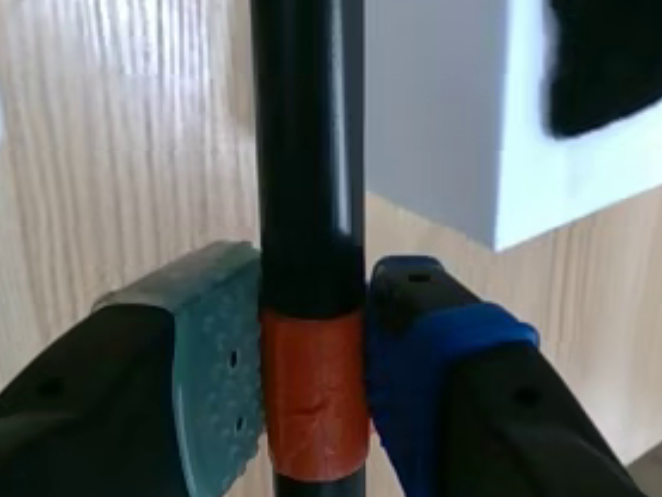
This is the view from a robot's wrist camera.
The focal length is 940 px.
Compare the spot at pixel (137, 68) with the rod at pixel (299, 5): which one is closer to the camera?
rod at pixel (299, 5)
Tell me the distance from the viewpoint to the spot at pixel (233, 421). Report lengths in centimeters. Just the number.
11.1
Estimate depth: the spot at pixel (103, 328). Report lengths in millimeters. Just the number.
96
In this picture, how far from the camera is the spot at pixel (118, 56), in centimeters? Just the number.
27.6
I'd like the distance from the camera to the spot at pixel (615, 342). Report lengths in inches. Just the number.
20.2
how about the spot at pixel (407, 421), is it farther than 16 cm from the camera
Nope
